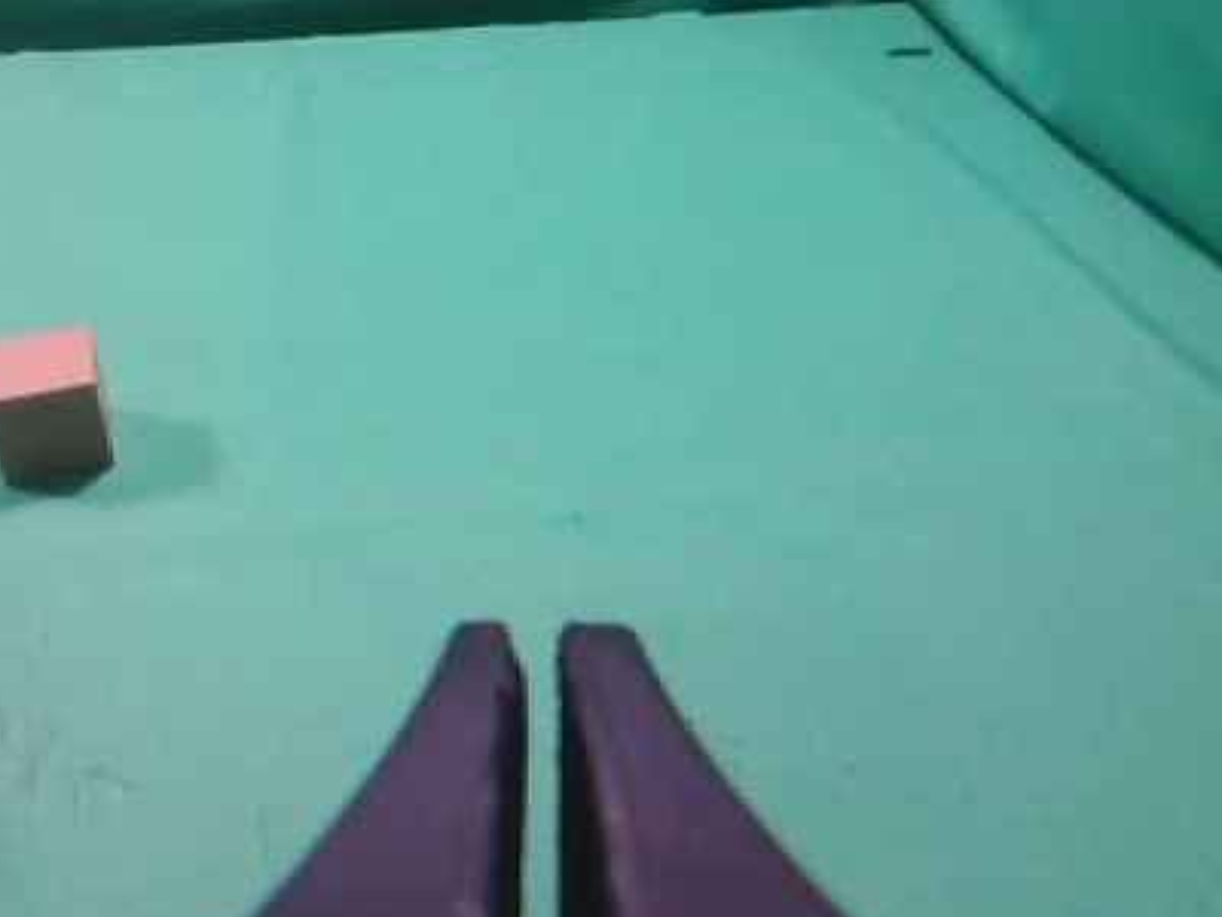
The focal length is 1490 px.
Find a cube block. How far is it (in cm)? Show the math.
Pixel: (44, 401)
Opposite edges: (33, 334), (58, 475)
Size in the image = √((58 − 33)² + (475 − 334)²) = 143 px
Physical size ≈ 4.2 cm
Distance from the camera = focal length × physical size / size in the image = 1490 × 4.2 / 143 = 43.8 cm
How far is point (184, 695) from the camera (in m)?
0.358
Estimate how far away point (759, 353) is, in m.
0.476
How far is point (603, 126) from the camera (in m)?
0.612
